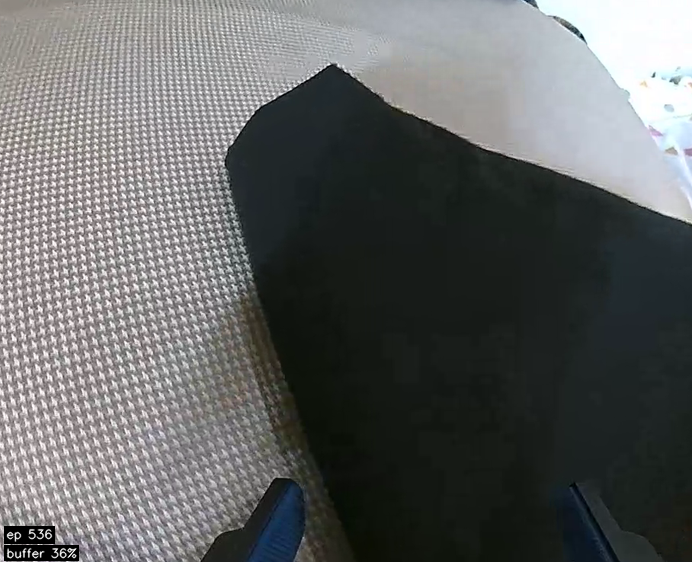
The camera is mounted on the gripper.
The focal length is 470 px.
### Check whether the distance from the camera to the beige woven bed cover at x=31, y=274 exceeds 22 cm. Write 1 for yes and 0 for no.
0

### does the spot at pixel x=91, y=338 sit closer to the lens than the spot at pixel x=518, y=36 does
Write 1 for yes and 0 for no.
1

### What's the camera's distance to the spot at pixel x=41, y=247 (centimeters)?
12.4 cm.

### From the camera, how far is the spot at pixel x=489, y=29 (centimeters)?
38.2 cm.

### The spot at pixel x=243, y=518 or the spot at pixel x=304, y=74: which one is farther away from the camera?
The spot at pixel x=304, y=74.

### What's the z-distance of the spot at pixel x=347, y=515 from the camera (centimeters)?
12.4 cm.

